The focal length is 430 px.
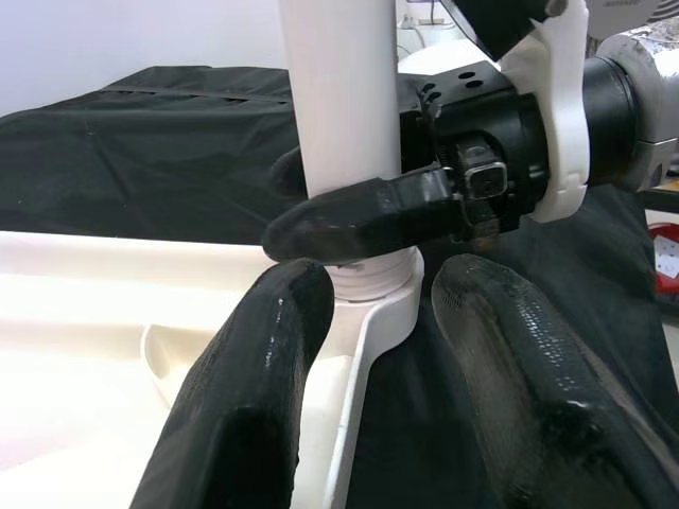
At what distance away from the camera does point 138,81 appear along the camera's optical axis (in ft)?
1.699

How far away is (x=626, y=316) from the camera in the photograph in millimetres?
209

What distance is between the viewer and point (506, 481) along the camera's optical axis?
6.6 cm

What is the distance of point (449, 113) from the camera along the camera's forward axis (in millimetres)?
148

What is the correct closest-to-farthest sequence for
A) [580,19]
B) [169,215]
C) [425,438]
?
[580,19] → [425,438] → [169,215]

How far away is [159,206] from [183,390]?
264mm

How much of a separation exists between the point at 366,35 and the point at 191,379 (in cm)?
11.9

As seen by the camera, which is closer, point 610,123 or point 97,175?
point 610,123

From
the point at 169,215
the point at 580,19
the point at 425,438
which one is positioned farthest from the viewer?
the point at 169,215

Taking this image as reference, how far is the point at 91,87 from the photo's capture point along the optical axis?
0.554 metres

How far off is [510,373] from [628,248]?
219mm

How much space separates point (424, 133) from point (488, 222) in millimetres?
44

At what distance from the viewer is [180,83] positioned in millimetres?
512

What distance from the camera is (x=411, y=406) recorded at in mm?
183

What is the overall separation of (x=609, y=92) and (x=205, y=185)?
0.252m

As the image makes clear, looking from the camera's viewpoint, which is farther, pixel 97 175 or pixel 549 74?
pixel 97 175

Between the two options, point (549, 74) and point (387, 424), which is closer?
point (549, 74)

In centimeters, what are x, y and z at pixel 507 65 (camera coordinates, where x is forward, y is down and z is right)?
(14.6, -6.4, 5.5)

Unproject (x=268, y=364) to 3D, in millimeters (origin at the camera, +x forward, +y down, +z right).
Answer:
(63, 16, -11)

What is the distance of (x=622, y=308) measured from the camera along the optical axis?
21.3 cm

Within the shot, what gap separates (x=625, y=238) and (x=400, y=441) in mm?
175

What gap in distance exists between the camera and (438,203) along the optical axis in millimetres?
143

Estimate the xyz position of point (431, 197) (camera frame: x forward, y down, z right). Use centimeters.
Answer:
(14.3, -1.9, 2.8)
